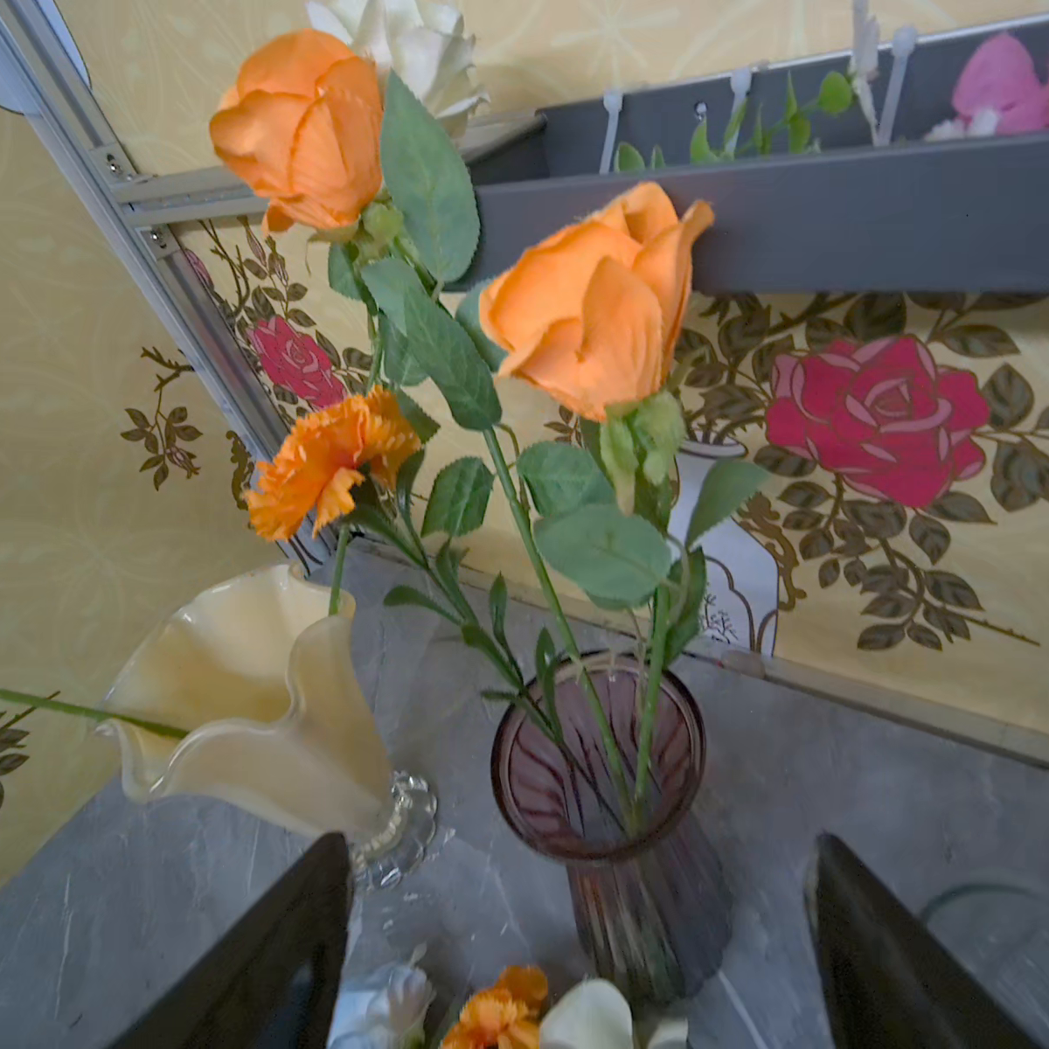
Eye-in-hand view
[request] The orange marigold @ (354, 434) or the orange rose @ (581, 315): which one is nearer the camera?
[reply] The orange rose
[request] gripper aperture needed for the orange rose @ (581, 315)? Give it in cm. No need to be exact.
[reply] 5 centimetres
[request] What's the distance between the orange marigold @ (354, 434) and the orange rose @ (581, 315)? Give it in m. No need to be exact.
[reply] 0.11 metres
